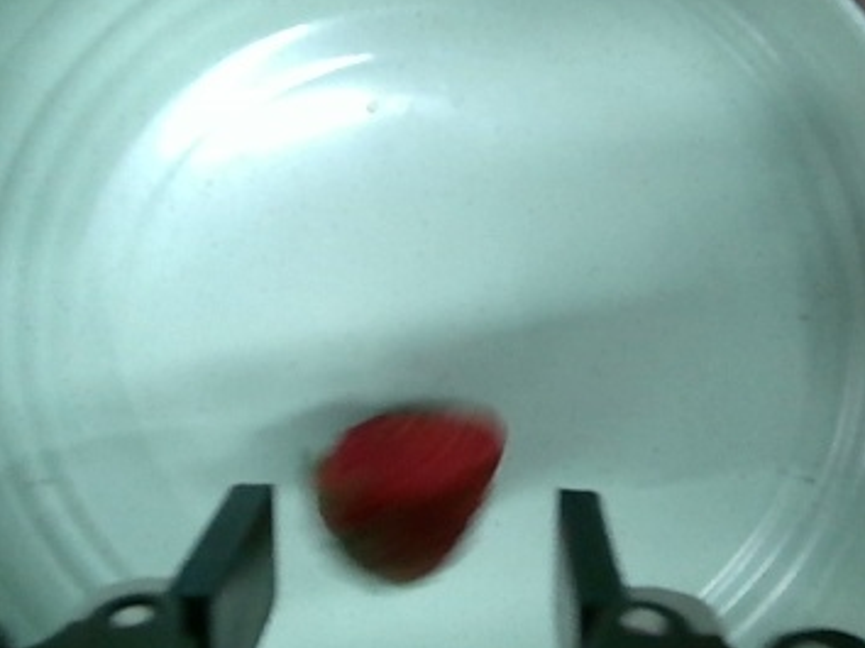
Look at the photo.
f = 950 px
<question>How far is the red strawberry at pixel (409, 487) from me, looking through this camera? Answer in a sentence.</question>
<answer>From where the picture was taken, the red strawberry at pixel (409, 487) is about 18 cm away.</answer>
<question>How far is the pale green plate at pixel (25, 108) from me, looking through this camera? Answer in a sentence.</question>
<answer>From where the picture was taken, the pale green plate at pixel (25, 108) is about 16 cm away.</answer>
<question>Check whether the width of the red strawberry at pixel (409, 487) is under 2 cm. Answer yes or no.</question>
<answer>No.</answer>
